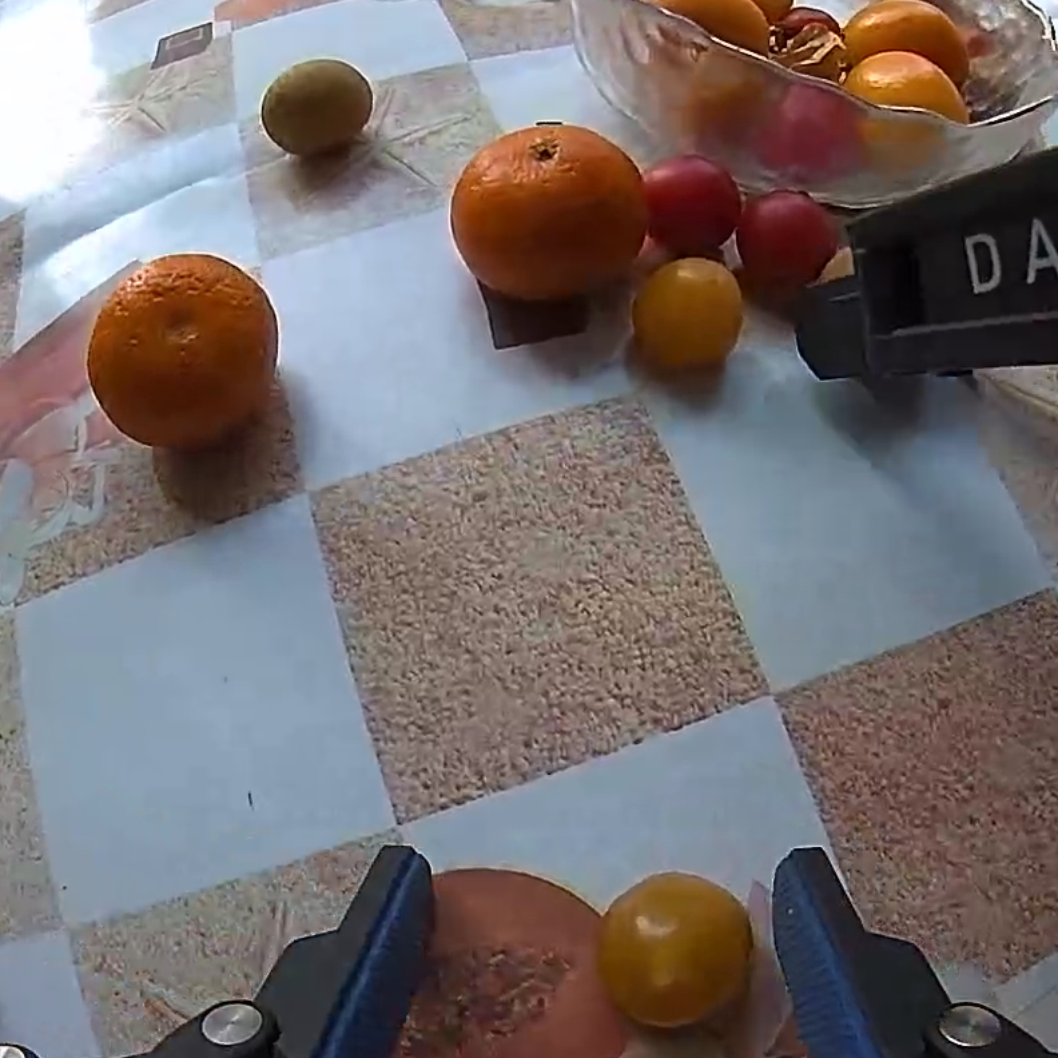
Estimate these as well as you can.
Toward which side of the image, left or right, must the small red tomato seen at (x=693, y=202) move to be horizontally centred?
Left.

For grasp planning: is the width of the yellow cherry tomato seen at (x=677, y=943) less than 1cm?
No.

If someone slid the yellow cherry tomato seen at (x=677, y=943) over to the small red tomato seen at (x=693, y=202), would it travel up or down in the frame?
Up.

